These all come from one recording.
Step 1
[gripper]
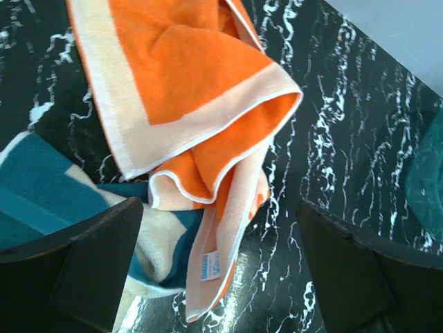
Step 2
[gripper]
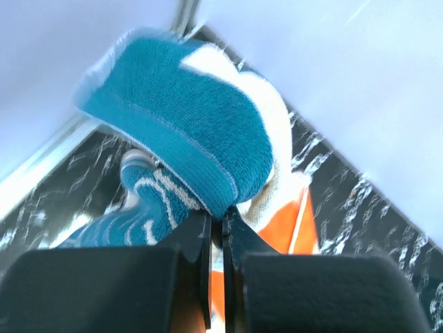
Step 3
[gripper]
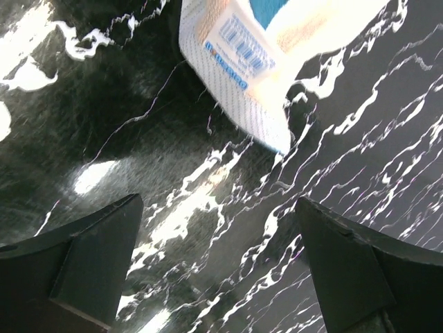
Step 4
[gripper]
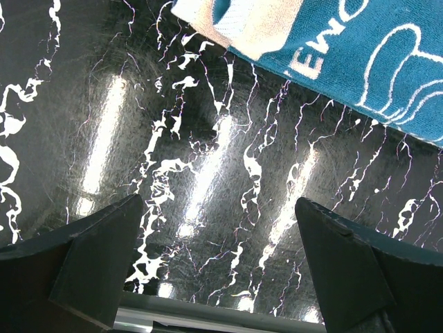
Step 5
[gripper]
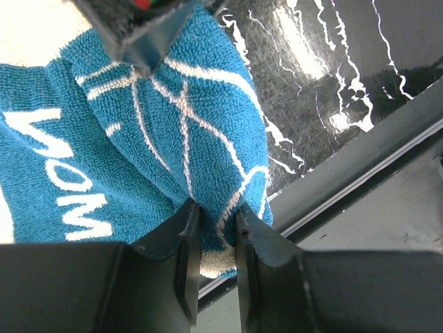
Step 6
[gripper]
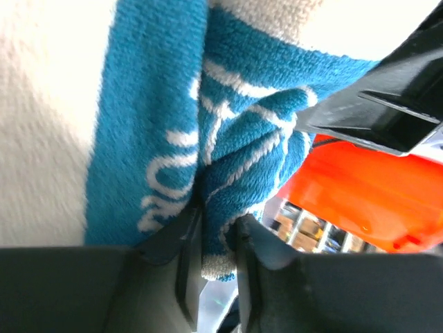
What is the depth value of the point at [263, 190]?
approx. 0.115 metres
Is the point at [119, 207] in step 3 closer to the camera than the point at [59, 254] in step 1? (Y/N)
N
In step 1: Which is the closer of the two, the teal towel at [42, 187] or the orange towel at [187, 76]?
the teal towel
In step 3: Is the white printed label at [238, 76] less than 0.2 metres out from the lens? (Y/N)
Y
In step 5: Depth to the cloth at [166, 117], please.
approx. 0.122 metres
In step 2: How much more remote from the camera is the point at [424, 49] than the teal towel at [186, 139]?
approx. 0.239 metres
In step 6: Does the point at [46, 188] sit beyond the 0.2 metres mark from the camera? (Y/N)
N
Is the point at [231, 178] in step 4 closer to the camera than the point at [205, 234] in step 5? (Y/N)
N
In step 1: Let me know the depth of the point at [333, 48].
approx. 0.503 metres
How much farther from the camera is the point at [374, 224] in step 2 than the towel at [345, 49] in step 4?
0.385 metres
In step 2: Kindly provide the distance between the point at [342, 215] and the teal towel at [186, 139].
approx. 0.567 metres
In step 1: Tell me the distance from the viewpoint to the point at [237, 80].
approx. 0.321 metres
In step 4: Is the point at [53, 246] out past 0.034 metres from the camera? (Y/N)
Y
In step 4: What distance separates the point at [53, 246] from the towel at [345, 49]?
approx. 0.252 metres
